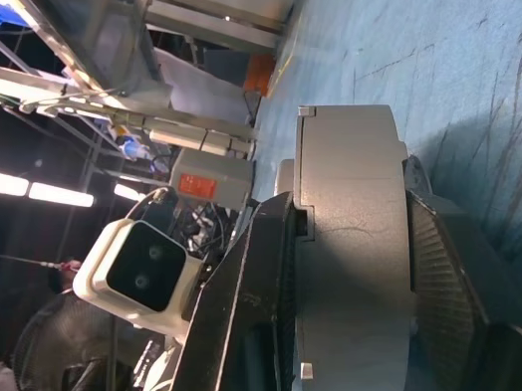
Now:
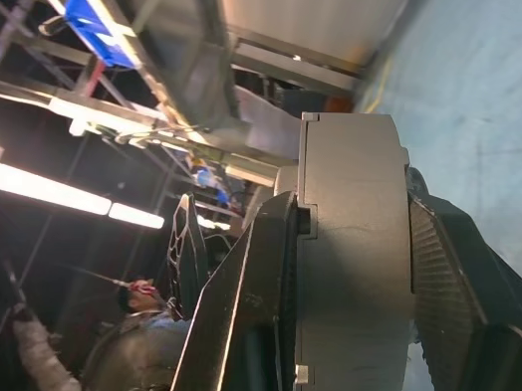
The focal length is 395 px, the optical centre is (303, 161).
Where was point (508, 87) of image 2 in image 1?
[375, 16]
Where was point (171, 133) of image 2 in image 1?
[84, 99]
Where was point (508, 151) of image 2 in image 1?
[371, 73]
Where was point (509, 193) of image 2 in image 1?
hidden
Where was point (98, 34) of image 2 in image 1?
out of view
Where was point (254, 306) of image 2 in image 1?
on the gripper
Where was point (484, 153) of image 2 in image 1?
[357, 80]
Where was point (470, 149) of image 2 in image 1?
[348, 79]
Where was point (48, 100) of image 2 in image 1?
out of view
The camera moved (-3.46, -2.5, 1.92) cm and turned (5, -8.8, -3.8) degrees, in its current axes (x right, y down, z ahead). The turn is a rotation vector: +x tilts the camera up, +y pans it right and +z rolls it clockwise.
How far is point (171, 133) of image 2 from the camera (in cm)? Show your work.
In image 1: (84, 99)
Lens distortion: small
Corrected for the turn = (84, 99) rotated by (-5, 8.8, 3.8) degrees = (162, 126)
Disparity in x = 162 - 171 = -9 px, too small to triangulate
Depth by eye: about 108.8 cm
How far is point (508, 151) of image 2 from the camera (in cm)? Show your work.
In image 1: (371, 73)
Lens distortion: small
Corrected for the turn = (371, 73) rotated by (-5, 8.8, 3.8) degrees = (439, 113)
Disparity in x = 439 - 508 = -69 px
Pixels from centre = 439 - 303 = 136 px
Depth = (focal length * move right - pixels from centre * move ahead) / disparity = (395 * (-3.46) - 136 * 1.92) / (-69) = (-1366.7 - 261.12) / (-69) = -1627.82 / (-69) = 23.6 cm
